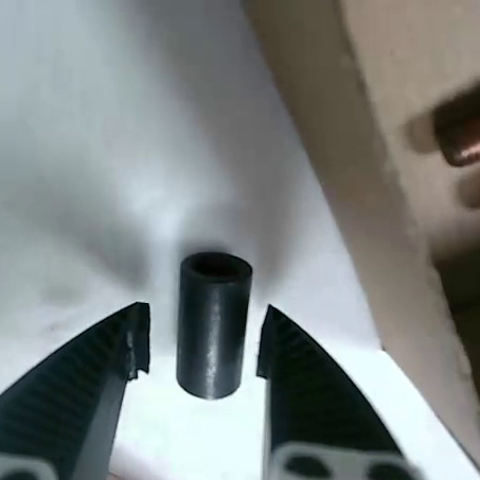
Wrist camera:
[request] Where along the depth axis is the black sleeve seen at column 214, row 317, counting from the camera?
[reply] 109 mm
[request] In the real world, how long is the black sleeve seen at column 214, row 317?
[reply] 36 mm
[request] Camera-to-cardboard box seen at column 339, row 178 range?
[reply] 94 mm
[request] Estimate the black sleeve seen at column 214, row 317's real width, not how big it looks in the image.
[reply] 16 mm
